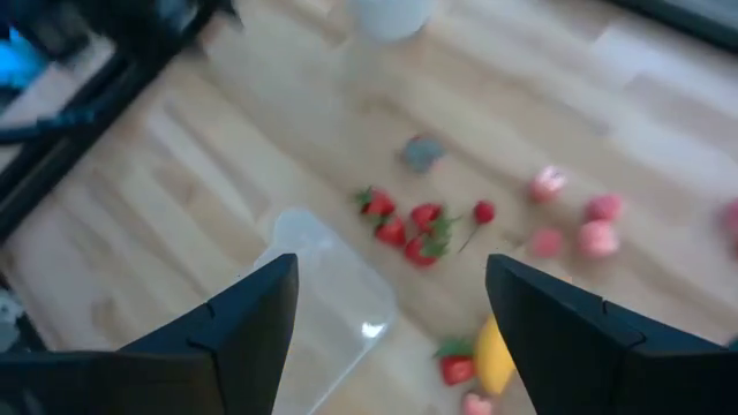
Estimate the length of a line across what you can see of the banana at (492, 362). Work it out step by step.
Physical size: about 4.8 cm
Opposite edges: (479, 333), (503, 387)
Size in pixels = sqrt((503 - 479)^2 + (387 - 333)^2) = 59 px
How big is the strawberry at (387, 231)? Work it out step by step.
Physical size: about 2.9 cm
Opposite edges: (375, 231), (404, 231)
Size in pixels = 404 - 375 = 29 px
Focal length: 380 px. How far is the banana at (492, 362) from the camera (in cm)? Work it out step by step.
Distance from the camera = focal length * physical size / size in pixels = 380 * 4.8 / 59 = 30.9 cm
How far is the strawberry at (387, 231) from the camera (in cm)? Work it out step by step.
Distance from the camera = focal length * physical size / size in pixels = 380 * 2.9 / 29 = 38.0 cm
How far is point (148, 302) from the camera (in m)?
0.443
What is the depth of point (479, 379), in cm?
34.3
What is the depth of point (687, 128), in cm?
36.2
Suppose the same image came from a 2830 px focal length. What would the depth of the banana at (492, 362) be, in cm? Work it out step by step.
Distance from the camera = focal length * physical size / size in pixels = 2830 * 4.8 / 59 = 230.2 cm
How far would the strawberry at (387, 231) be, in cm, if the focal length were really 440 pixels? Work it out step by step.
Distance from the camera = focal length * physical size / size in pixels = 440 * 2.9 / 29 = 44.0 cm
